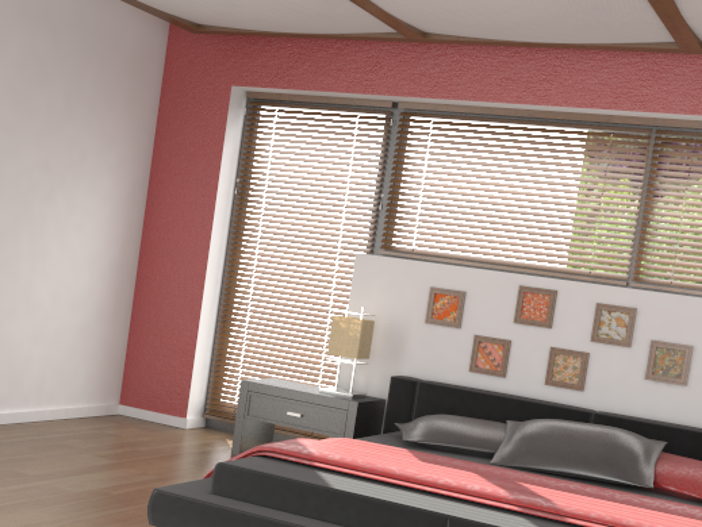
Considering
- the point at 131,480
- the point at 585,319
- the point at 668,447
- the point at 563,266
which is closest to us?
the point at 131,480

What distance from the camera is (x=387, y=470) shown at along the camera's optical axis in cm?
457

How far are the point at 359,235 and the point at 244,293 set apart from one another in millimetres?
820

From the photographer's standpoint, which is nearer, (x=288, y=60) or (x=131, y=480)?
(x=131, y=480)

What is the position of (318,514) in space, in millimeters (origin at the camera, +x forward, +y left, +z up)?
(4267, 116, -901)

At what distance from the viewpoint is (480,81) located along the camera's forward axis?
21.9 ft

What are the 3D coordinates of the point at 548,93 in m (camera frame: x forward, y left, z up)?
(6.51, -1.03, 0.89)

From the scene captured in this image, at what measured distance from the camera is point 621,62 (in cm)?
638

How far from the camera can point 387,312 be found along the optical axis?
6679 mm

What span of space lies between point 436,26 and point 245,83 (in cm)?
153

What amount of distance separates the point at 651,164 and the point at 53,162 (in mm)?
3207

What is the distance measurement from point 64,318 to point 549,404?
2776 mm

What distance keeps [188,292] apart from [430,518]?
351 centimetres

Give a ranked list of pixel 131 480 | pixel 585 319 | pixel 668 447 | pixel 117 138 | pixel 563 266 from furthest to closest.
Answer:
pixel 117 138, pixel 563 266, pixel 585 319, pixel 668 447, pixel 131 480

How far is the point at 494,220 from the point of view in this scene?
678 centimetres

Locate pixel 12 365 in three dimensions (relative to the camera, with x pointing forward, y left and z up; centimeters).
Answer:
(644, 185, -56)

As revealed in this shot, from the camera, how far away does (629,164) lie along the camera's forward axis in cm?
650

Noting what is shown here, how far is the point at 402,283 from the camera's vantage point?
6657mm

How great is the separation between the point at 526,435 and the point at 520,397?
656 millimetres

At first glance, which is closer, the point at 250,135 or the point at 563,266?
the point at 563,266

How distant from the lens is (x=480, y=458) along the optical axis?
561cm

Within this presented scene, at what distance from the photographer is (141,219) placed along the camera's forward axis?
7440 mm

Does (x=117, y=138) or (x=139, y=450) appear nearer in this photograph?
(x=139, y=450)
